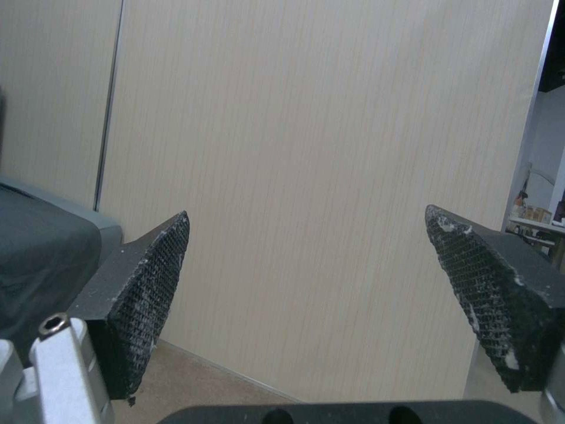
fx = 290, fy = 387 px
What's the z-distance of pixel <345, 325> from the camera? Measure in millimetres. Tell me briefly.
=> From the lens, pixel <345, 325> is about 898 mm away.
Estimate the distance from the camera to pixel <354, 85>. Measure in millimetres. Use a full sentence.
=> The estimated depth of pixel <354, 85> from the camera is 790 mm.
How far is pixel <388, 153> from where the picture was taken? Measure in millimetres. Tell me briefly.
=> The depth of pixel <388, 153> is 788 mm.
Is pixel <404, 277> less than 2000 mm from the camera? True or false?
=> True.
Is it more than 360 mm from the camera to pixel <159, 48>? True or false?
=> True.
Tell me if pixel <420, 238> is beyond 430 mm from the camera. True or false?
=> True.
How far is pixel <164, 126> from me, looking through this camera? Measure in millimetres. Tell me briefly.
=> The range from the camera to pixel <164, 126> is 930 mm.
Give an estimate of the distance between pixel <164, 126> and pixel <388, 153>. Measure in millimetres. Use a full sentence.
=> The actual distance between pixel <164, 126> and pixel <388, 153> is close to 694 mm.
